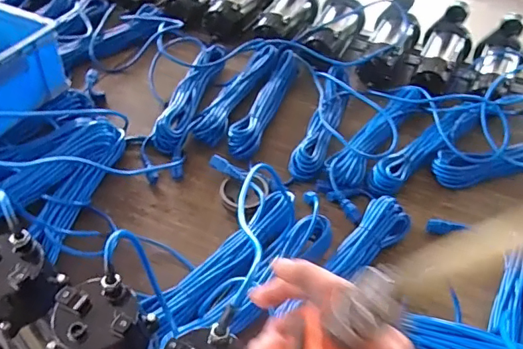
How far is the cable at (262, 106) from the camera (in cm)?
106.7
